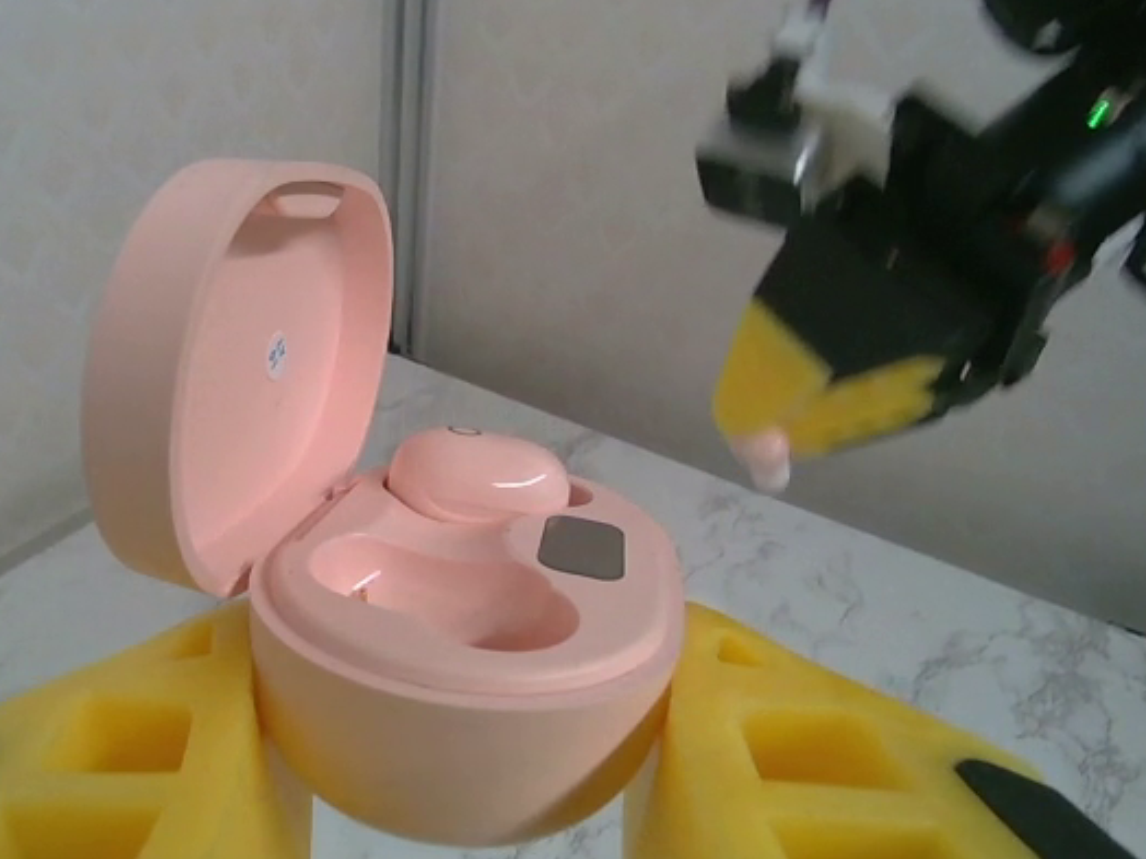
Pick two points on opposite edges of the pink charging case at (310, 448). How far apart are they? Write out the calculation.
True size ≈ 5.9 cm
Edge pixels: (131, 233), (605, 803)
Apparent size = √((605 - 131)² + (803 - 233)²) = 741 px
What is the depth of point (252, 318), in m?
0.089
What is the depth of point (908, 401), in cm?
26.5
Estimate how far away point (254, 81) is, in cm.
62.1
